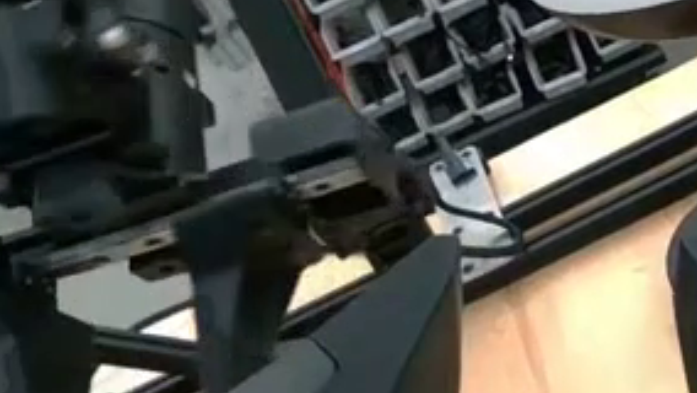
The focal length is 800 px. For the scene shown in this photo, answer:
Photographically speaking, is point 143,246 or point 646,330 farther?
point 646,330

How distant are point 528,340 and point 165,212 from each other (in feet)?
1.222

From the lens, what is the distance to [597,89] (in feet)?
7.028

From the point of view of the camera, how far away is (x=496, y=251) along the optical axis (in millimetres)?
633

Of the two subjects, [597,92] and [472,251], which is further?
[597,92]

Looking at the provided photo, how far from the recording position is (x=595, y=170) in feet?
2.145

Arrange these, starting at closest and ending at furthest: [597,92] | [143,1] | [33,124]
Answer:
[33,124] → [143,1] → [597,92]

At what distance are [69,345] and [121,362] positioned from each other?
366 mm

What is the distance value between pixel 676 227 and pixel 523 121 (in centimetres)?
163.3

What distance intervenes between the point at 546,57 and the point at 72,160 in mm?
2069

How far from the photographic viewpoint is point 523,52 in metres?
2.168

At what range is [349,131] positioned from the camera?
0.251 m

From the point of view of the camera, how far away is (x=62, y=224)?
0.912 ft

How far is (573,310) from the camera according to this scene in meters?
0.573

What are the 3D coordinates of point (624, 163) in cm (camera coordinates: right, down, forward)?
(23.3, -2.7, 63.8)

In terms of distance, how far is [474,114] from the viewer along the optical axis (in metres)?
2.252

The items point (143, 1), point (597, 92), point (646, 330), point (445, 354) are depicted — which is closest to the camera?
point (445, 354)

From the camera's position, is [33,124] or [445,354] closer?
[445,354]

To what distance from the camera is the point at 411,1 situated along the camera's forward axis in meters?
2.163

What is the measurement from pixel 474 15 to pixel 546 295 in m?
1.657

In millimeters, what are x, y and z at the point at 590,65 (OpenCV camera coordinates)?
(693, -374, 2167)

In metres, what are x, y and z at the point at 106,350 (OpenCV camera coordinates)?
(-0.176, 0.113, 0.642)

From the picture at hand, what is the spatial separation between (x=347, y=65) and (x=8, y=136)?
2.031 m
